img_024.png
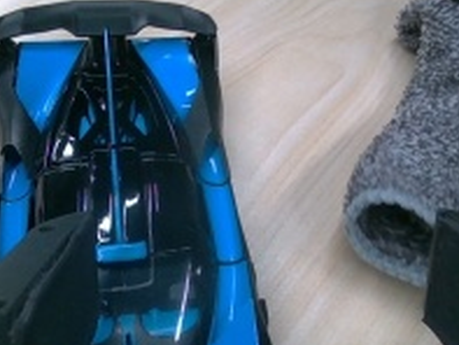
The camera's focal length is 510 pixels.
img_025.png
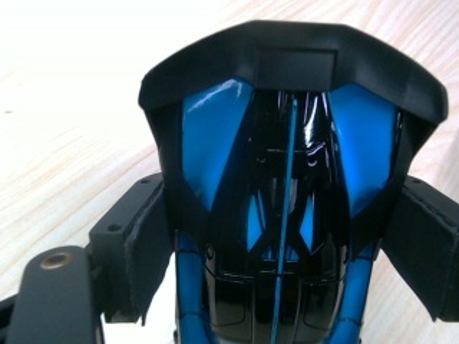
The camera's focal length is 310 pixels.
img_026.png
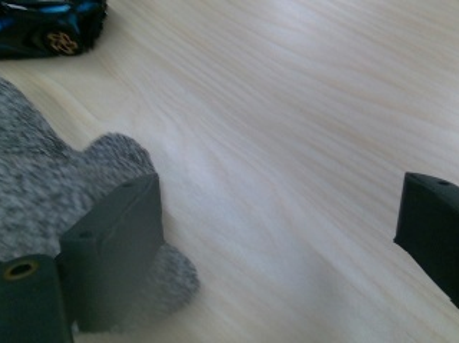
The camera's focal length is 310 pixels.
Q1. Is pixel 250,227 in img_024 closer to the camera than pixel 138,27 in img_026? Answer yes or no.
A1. yes

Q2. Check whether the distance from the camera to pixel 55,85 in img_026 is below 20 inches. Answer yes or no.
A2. yes

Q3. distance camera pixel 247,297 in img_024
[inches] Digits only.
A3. 4.8

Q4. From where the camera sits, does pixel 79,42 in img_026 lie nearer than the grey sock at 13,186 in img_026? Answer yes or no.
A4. no

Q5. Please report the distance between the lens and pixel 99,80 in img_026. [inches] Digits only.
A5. 8.2

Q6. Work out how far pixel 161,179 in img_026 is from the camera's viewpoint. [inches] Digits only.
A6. 6.7

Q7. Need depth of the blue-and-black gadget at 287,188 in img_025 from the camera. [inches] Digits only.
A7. 2.9

